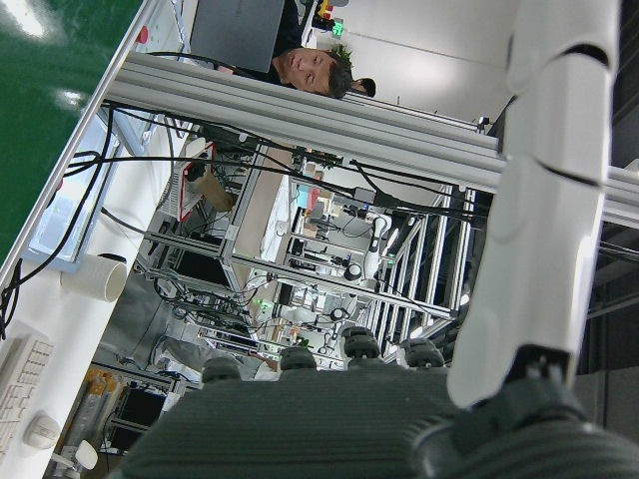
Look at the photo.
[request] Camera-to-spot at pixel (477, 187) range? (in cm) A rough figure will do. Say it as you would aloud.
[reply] fifty-five centimetres
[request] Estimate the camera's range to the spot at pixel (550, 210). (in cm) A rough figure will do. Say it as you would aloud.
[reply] eight centimetres
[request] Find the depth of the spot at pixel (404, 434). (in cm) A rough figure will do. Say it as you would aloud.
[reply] nine centimetres
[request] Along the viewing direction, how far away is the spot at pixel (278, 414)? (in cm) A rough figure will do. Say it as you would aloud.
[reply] nine centimetres
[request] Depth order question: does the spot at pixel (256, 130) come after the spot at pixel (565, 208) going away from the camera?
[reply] yes
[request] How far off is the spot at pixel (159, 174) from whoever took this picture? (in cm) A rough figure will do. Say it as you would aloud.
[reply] one hundred twenty-two centimetres
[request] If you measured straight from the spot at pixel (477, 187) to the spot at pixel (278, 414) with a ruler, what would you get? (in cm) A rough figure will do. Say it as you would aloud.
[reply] fifty-one centimetres
